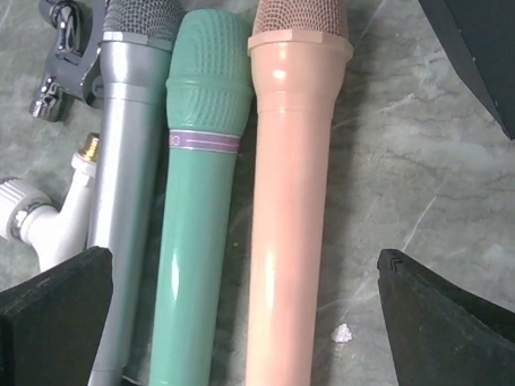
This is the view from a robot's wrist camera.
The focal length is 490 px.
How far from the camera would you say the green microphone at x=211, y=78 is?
23.8 centimetres or so.

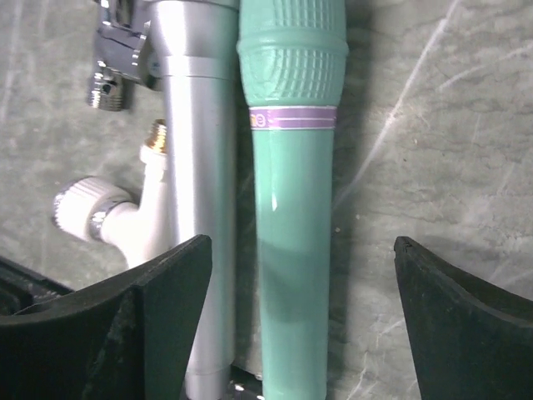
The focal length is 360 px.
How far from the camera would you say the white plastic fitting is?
20.7 centimetres or so.

